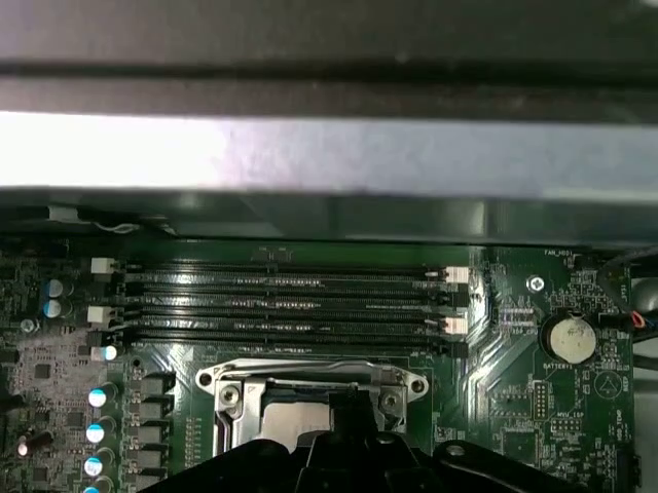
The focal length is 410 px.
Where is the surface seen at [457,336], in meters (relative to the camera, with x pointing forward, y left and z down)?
(0.168, -0.054, 0.035)

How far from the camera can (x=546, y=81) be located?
0.114ft

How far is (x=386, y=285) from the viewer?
18.1 cm

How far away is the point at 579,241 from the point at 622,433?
87mm

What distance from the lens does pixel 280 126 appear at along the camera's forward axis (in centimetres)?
3.5

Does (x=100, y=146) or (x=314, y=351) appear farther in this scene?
(x=314, y=351)

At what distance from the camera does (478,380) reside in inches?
7.08

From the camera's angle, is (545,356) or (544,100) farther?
(545,356)

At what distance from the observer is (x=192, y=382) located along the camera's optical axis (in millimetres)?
181

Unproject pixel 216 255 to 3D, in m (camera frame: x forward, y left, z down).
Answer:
(0.184, 0.050, 0.002)

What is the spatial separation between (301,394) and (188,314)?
6.1 cm

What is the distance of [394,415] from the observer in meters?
0.174

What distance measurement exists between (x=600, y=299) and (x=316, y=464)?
0.508ft

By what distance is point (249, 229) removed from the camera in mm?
180

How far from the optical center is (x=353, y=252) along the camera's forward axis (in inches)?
7.19

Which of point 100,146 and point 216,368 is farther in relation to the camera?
point 216,368

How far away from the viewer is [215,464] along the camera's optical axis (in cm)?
9.7

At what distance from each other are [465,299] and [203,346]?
0.115m

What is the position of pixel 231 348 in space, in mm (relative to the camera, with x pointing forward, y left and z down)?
(181, 42, 44)

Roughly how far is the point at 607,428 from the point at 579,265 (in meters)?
0.073

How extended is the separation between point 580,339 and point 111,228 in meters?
0.202
